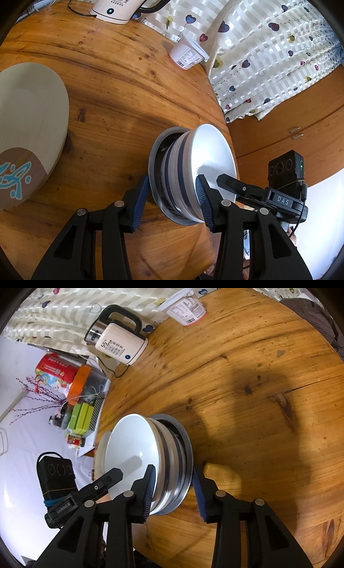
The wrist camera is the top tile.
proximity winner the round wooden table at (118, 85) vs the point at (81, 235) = The point at (81, 235).
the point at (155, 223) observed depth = 5.8 in.
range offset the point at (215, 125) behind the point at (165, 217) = 8.4 in.
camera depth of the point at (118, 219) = 2.5 in.
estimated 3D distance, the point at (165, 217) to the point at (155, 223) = 0.7 in.
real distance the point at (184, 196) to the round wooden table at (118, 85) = 7.2 in.
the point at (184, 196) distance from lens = 4.3 in.
